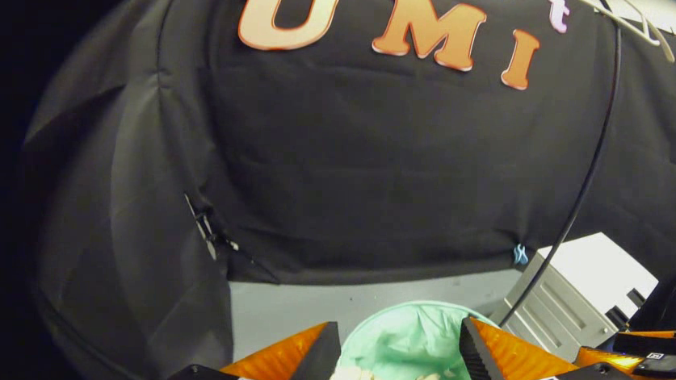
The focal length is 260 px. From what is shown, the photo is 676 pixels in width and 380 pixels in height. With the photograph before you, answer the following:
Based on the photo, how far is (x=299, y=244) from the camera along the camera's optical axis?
3.186 ft

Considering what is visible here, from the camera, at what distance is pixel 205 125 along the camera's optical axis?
0.71 m

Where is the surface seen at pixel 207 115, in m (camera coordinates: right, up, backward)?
(-0.417, 0.264, -0.704)

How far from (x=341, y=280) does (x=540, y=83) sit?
4.008ft

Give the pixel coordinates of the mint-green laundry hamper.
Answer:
(409, 334)

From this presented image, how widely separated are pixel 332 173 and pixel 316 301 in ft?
1.99

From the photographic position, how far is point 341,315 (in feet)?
3.02

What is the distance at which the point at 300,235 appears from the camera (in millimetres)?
951

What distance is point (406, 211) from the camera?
3.018 ft

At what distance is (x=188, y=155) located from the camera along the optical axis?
70.3 centimetres

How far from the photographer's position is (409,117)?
75.1 cm

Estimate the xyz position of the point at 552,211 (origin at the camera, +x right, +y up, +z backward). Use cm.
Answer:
(102.3, -9.8, -92.6)

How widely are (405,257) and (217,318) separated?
817mm

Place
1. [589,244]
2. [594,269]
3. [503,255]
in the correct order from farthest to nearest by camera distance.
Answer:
[503,255] > [589,244] > [594,269]

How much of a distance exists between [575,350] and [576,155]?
3.025 ft

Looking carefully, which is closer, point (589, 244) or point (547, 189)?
point (589, 244)

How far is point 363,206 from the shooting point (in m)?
0.90

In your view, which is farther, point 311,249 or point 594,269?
point 311,249
